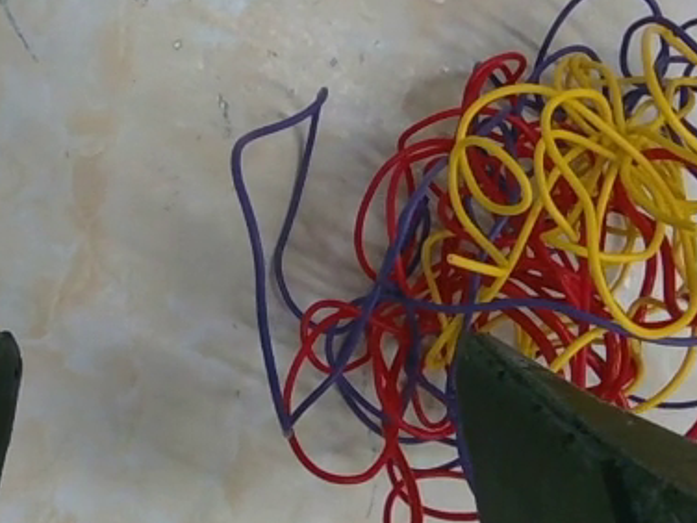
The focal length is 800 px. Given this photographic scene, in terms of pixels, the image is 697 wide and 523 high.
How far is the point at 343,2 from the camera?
8.71 inches

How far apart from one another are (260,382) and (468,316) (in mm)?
63

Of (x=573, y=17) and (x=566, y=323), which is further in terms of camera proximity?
(x=573, y=17)

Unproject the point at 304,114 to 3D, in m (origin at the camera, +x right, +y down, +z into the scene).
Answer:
(-0.012, -0.040, 0.219)

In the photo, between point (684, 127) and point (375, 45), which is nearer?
point (684, 127)

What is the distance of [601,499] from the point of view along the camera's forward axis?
9.4 cm

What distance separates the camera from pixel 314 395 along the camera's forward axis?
22.0 cm

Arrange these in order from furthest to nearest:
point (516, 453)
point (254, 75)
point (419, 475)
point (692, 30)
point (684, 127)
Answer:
point (692, 30), point (419, 475), point (254, 75), point (684, 127), point (516, 453)

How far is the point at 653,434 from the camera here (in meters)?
0.104

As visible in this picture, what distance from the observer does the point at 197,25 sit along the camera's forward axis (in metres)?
0.206

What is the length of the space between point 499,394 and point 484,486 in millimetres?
18

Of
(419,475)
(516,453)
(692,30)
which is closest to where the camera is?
(516,453)

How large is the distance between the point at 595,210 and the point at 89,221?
120 millimetres

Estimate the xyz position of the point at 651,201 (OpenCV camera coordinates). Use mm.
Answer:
(68, -14, 192)

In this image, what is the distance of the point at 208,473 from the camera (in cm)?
21.4

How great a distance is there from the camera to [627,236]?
211 millimetres

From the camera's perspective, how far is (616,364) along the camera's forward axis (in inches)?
7.88

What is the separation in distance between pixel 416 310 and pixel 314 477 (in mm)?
64

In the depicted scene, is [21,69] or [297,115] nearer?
[21,69]

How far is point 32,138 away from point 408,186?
0.332ft

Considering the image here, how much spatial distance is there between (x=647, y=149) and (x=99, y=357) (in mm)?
140

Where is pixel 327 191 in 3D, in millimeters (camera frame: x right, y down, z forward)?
(-7, -19, 222)

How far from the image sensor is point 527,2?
0.243m
